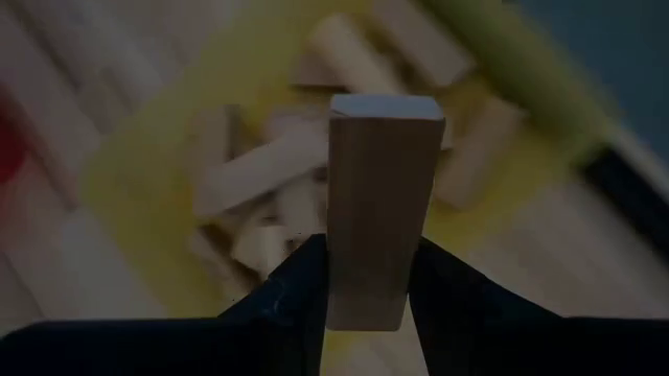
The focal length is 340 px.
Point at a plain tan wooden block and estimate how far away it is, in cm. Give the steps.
Location: (382, 198)
Edges: (328, 211), (426, 213)
Apparent size = √((426 - 328)² + (213 - 211)²) = 98 px
Actual size ≈ 2.4 cm
Depth = focal length × actual size / apparent size = 340 × 2.4 / 98 = 8.3 cm
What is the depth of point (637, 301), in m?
0.219
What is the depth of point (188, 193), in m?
0.262
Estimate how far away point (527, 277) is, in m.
0.230
